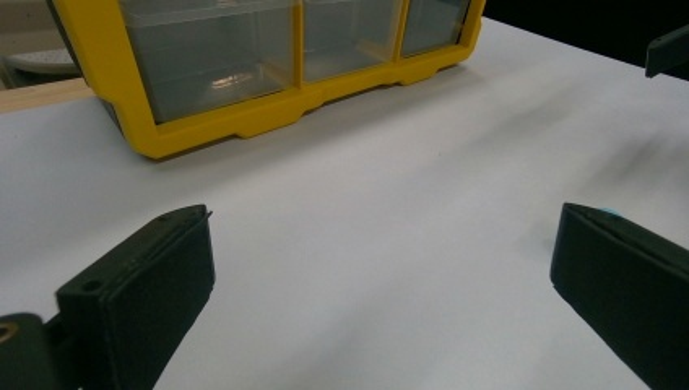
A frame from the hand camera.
Please report the distance between the lens and pixel <340, 129>. Use cm. A rough figure will do. Tell me briefly.
Answer:
30 cm.
How far into the scene is pixel <57, 208>, counting from the camera (cm)? A rough figure will do. Tell me briefly.
Answer:
Roughly 21 cm from the viewpoint.
From this vantage point, how far off is pixel <125, 194> (cm)? A rough figure will do. Tell me briefly.
Answer:
Maybe 22 cm.
What is the Euclidean distance between pixel <125, 194> and pixel <462, 54> (cm)? A rough figure will do. Tell me briefly.
Answer:
Looks like 38 cm.
